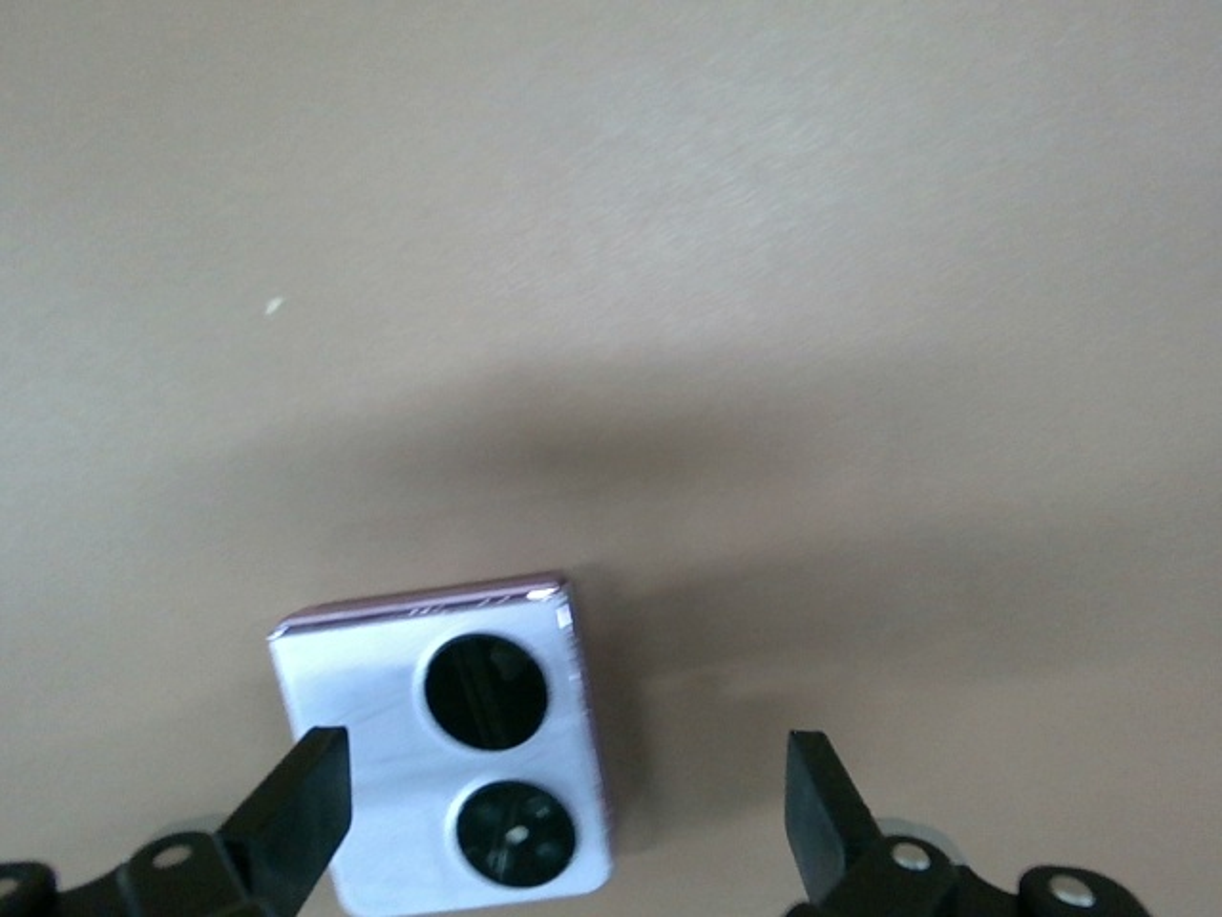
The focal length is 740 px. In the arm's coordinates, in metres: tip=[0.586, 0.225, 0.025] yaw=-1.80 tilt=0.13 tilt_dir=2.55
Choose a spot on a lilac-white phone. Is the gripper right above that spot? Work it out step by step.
Lilac-white phone: pixel (449, 755)
Where the gripper would land: (578, 703)
Error right in the picture ≈ -0.033 m
Error up in the picture ≈ -0.014 m
Picture right, in the arm's axes = (cos(yaw), sin(yaw)) = (cos(-1.80), sin(-1.80)) = (-0.227, -0.974)
Picture up, in the arm's axes = (-sin(yaw), cos(yaw)) = (0.974, -0.227)
Move = error right * picture right + error up * picture up = -0.033 * (-0.227, -0.974) + (-0.014) * (0.974, -0.227) = (-0.006, 0.035) m
New position = tip + move = (0.586, 0.225) + (-0.006, 0.035) = (0.580, 0.260) m
Distance to move = sqrt((-0.006)^2 + 0.035^2) = 0.036 m
Lined up (within 0.02 m)? 0.036 >= 0.02, so no
